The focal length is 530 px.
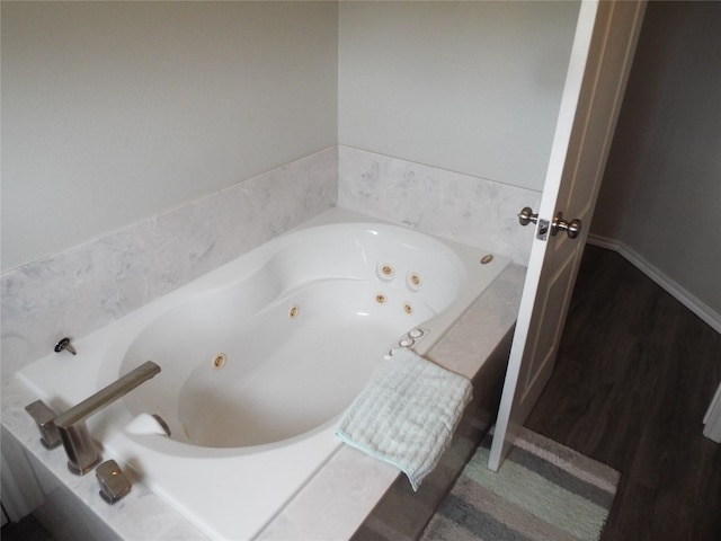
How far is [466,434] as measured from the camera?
5.49 ft

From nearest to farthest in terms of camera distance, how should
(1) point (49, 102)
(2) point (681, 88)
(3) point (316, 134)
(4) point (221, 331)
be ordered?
(1) point (49, 102) → (4) point (221, 331) → (3) point (316, 134) → (2) point (681, 88)

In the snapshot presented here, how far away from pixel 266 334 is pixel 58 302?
0.76 m

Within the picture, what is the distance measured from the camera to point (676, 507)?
1685 millimetres

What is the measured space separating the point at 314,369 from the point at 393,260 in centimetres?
57

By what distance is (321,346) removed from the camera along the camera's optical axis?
2.14 m

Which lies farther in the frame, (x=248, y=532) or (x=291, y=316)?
(x=291, y=316)

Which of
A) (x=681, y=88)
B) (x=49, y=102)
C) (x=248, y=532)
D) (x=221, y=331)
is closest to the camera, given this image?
(x=248, y=532)

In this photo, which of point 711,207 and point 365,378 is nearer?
point 365,378

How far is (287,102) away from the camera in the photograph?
6.63ft

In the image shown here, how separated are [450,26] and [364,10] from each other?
14.2 inches

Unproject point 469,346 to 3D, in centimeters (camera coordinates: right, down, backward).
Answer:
(32, 23, -159)

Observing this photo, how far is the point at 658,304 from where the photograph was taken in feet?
8.87

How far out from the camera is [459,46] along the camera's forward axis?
1878 mm

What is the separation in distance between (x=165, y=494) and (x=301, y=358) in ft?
3.21

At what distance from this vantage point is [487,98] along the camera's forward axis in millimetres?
1904

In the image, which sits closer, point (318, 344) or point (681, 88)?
point (318, 344)

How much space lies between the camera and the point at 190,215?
1.77 m

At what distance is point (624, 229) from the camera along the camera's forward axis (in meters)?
3.13

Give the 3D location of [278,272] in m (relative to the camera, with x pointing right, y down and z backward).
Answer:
(-0.32, 0.01, -2.11)

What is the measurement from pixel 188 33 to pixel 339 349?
1.24 metres

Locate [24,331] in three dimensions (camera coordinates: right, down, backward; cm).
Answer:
(-90, 16, -143)

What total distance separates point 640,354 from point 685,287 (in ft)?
2.14
